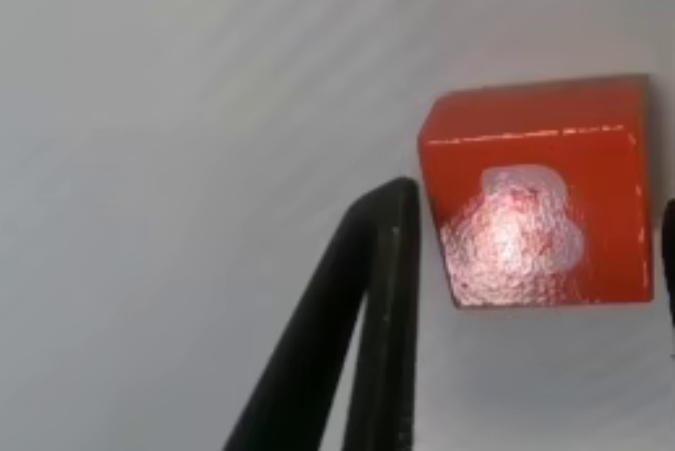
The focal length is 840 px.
required jaw opening for the block (inches): 1.2
the block depth value (inches): 4.4
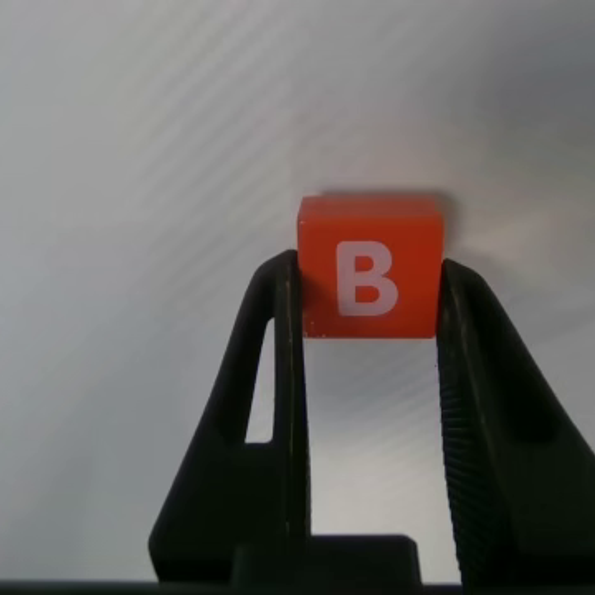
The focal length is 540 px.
the block depth value (inches): 4.4
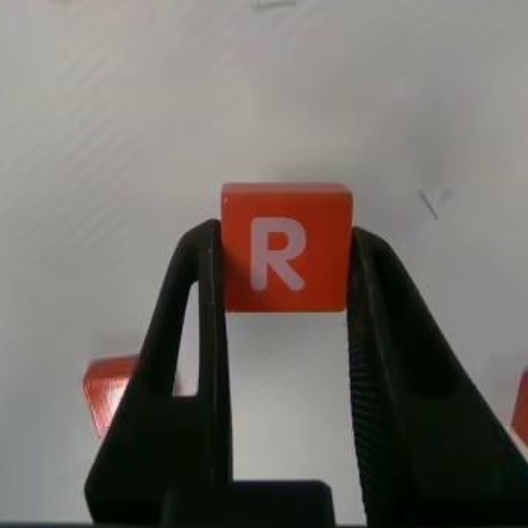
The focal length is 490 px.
the block at (286, 219) depth value (inches): 4.6
